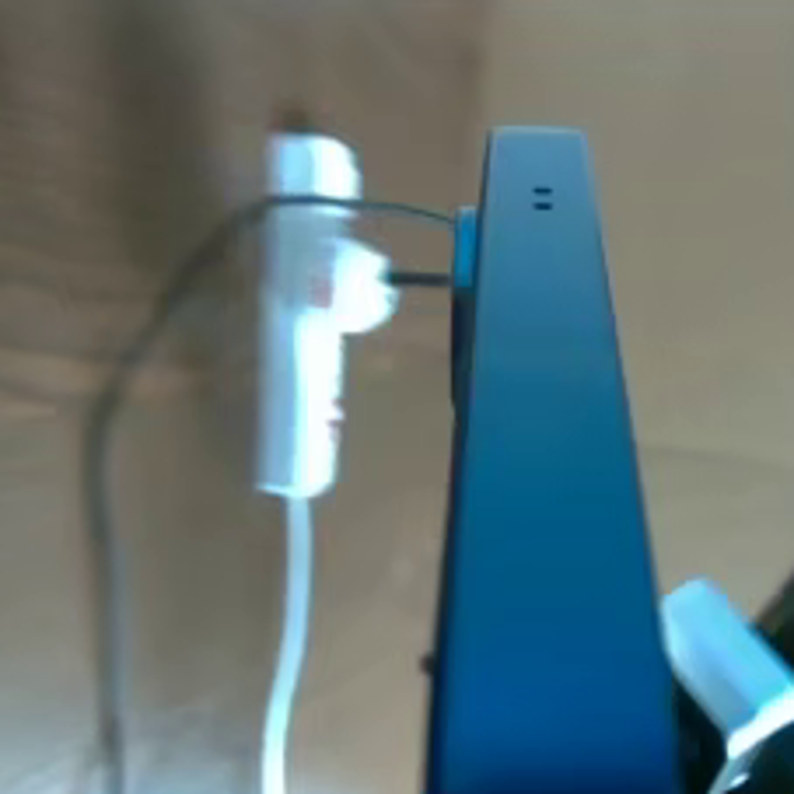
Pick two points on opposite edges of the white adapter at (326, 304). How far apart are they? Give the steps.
True size ≈ 20.5 cm
Opposite edges: (322, 491), (330, 138)
Apparent size = sqrt((330 - 322)^2 + (491 - 138)^2) = 353 px
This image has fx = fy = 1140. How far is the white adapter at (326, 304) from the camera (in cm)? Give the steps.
Distance = focal length * true size / apparent size = 1140 * 20.5 / 353 = 66.2 cm
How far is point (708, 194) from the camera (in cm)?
99.1
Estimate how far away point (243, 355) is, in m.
0.627
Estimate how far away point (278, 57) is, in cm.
62.3
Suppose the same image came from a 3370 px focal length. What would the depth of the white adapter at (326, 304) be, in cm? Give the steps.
Distance = focal length * true size / apparent size = 3370 * 20.5 / 353 = 195.7 cm
